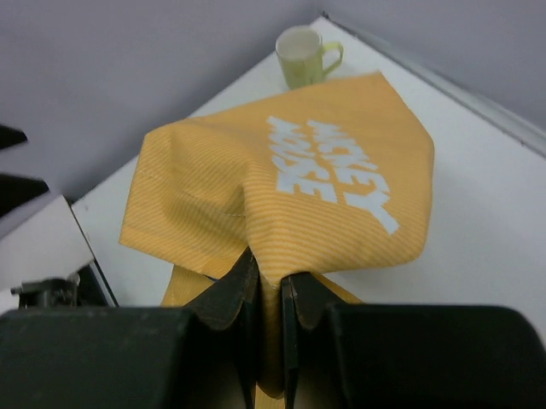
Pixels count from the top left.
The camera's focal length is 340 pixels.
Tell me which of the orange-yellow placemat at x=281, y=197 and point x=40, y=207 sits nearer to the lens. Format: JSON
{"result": "orange-yellow placemat at x=281, y=197"}

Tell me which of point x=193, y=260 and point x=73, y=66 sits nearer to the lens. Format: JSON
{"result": "point x=193, y=260"}

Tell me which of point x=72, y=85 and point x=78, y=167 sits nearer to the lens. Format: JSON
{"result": "point x=72, y=85"}

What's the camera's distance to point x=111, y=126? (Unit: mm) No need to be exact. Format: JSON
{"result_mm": 683}

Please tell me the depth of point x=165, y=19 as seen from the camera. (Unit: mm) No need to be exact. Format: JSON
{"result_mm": 602}

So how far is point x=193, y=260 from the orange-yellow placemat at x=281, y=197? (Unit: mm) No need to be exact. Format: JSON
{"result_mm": 53}

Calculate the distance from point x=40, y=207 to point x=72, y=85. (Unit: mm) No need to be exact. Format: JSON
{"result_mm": 284}

